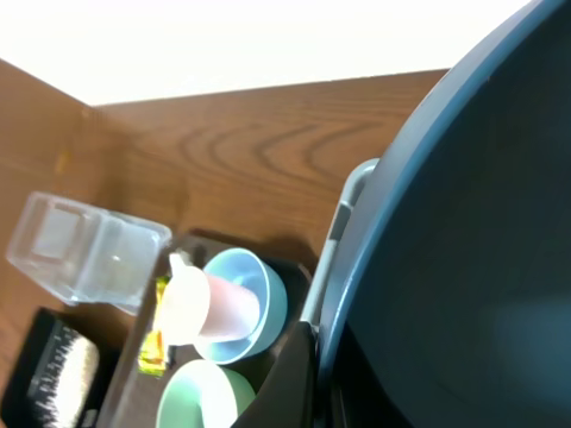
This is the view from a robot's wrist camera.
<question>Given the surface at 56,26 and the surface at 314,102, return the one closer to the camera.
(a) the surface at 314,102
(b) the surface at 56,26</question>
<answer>a</answer>
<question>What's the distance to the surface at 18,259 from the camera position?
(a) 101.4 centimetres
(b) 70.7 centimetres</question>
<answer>b</answer>
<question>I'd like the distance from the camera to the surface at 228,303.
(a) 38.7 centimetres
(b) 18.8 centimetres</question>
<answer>a</answer>
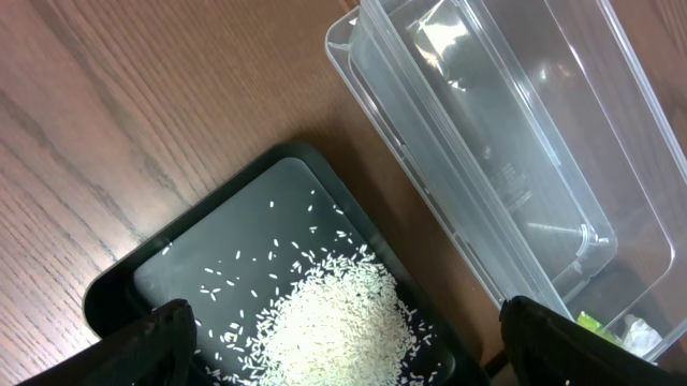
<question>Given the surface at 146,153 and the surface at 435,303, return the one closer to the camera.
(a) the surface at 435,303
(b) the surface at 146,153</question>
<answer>b</answer>
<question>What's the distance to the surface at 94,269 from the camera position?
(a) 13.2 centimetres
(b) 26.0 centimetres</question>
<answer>b</answer>
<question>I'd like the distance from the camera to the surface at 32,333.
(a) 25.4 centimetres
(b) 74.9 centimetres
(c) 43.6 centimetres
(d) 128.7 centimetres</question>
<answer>a</answer>
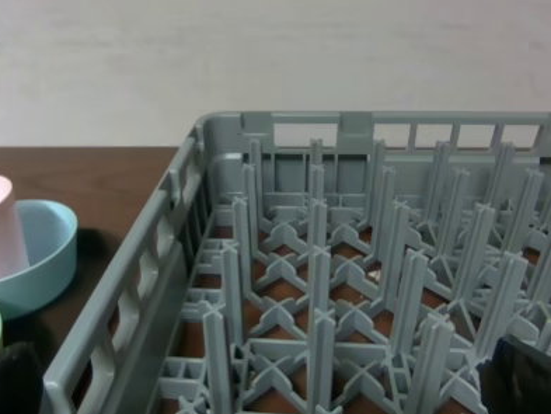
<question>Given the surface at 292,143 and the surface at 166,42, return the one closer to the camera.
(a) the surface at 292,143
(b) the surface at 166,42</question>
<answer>a</answer>
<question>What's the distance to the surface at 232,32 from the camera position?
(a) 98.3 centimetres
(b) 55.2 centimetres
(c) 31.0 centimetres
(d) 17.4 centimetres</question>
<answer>b</answer>
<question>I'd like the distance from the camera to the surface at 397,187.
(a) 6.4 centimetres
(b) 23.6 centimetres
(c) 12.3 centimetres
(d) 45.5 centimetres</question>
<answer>d</answer>
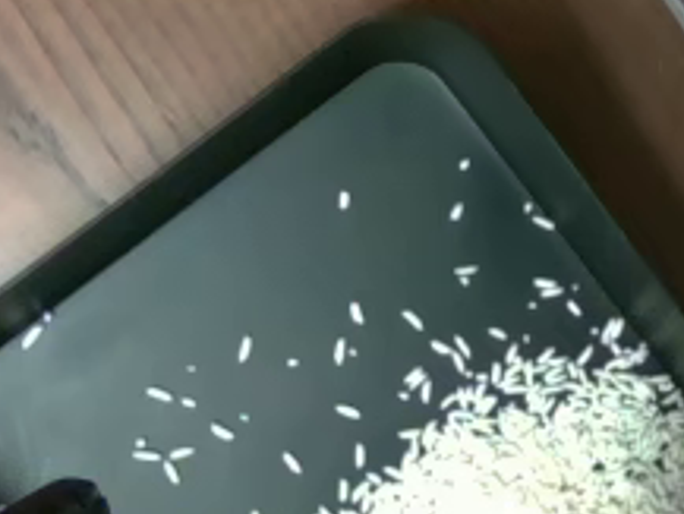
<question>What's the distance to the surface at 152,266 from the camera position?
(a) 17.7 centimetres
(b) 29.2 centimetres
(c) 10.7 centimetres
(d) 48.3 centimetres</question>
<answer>b</answer>
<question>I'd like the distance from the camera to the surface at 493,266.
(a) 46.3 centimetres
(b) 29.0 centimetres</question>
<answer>b</answer>
